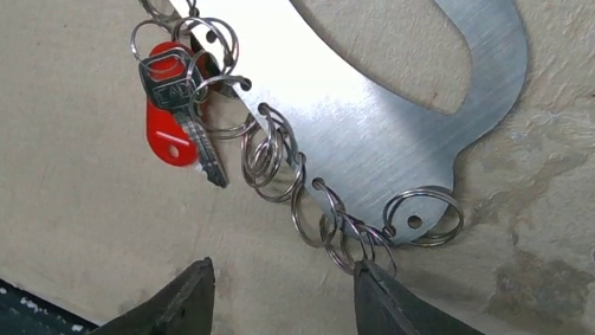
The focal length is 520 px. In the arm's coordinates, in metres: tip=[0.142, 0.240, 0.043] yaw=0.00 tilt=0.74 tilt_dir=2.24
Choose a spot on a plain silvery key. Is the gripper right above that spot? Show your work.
Plain silvery key: pixel (168, 90)
Going straight down, the gripper lands at: (331, 232)
Error right in the image ≈ -0.057 m
Error up in the image ≈ 0.046 m
Image right, in the arm's axes = (cos(yaw), sin(yaw)) = (cos(0.00), sin(0.00)) = (1.000, 0.000)
Image up, in the arm's axes = (-sin(yaw), cos(yaw)) = (0.000, 1.000)
Move = error right · image right + error up · image up = -0.057 · (1.000, 0.000) + 0.046 · (0.000, 1.000) = (-0.057, 0.046) m
Goal = tip + move = (0.142, 0.240) + (-0.057, 0.046) = (0.085, 0.286) m
Length of the move = √((-0.057)² + 0.046²) = 0.073 m
Lined up (within 0.02 m)? 0.073 ≥ 0.02, so no
